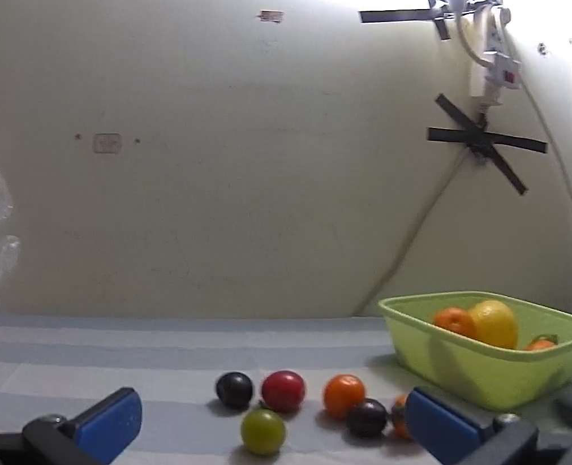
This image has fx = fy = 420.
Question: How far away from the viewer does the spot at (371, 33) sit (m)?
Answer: 0.516m

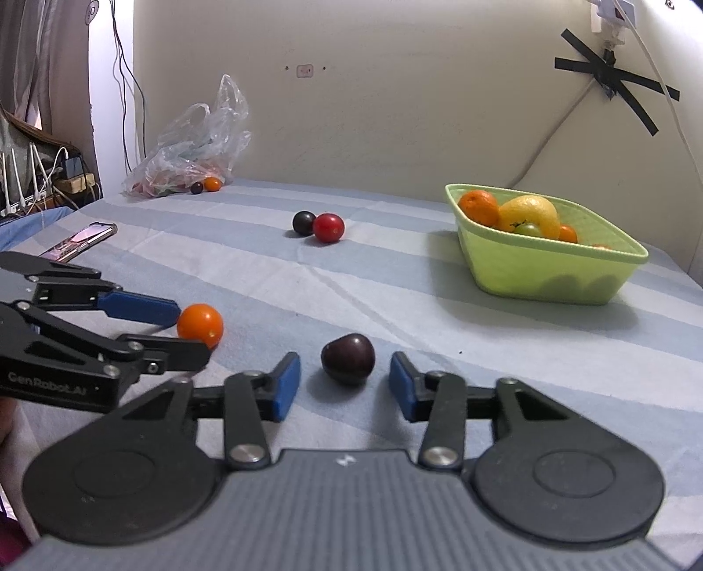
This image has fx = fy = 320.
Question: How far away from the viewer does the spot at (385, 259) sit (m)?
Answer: 0.281m

